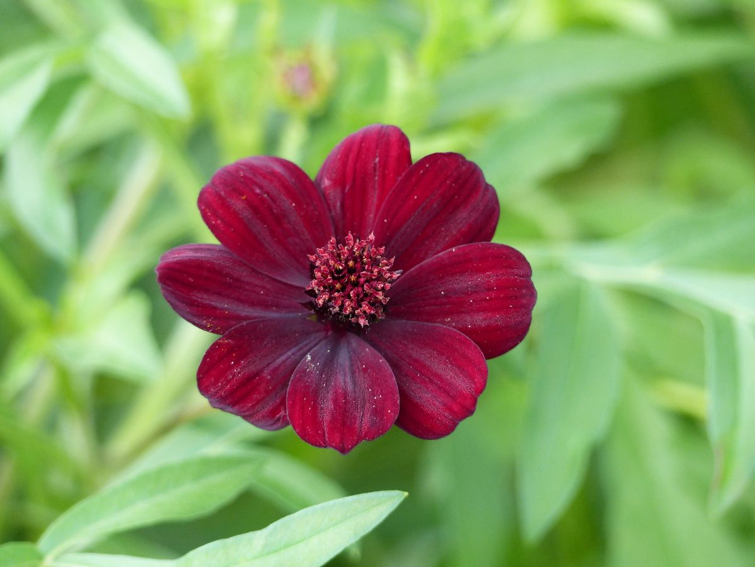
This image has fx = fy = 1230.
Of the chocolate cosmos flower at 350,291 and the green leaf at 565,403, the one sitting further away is the green leaf.
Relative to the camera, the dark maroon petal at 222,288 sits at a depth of 13.3 centimeters.
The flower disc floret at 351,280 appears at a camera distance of 13.3 centimeters.
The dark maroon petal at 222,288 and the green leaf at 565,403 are 6.4 centimeters apart.
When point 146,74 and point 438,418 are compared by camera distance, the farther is point 146,74.
